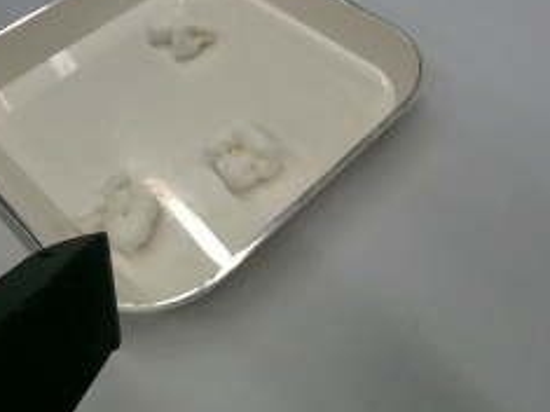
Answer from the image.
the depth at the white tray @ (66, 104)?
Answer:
I'd say 208 mm.
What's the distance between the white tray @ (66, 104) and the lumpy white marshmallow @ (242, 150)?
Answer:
I'd say 83 mm.
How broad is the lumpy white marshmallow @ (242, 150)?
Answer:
21 mm
